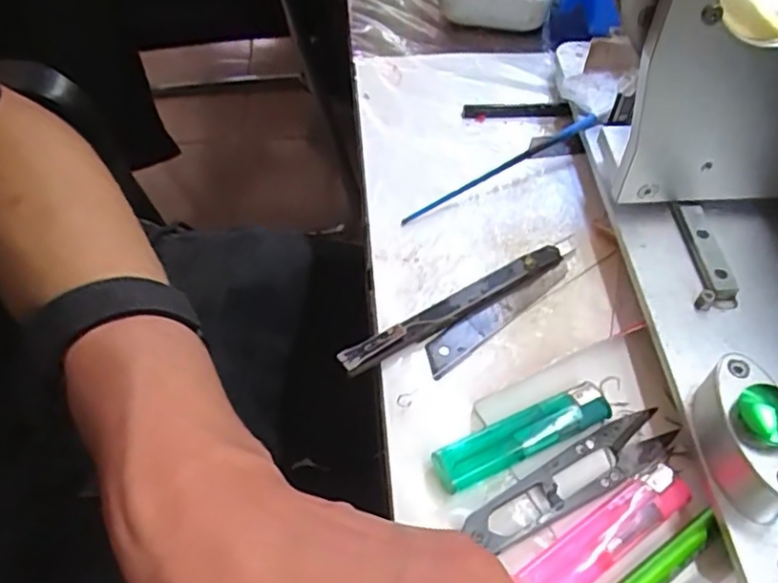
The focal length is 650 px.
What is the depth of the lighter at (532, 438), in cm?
27.0
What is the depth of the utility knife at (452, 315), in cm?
30.8
